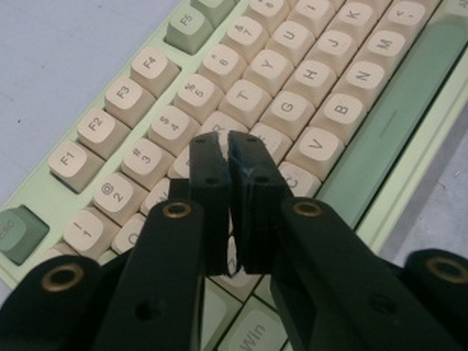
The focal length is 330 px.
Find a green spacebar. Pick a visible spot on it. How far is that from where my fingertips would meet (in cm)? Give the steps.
Where the fingertips would meet: pixel (220, 167), depth ~ 10.8 cm
Green spacebar: pixel (356, 177), depth ~ 12.3 cm
Ahead = object depth - fingertip depth = 12.3 - 10.8 = 1.5 cm
Right of the fingertips ~ 5.2 cm
Down from the fingertips ~ 0.3 cm
Total distance = sqrt(ahead**2 + right**2 + down**2) = sqrt(1.5**2 + 5.2**2 + 0.3**2) = 5.4 cm
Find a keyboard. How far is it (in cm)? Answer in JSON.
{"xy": [341, 77], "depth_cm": 14.1}
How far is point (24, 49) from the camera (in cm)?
23.1
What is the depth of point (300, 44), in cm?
14.8
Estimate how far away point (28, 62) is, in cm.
22.5
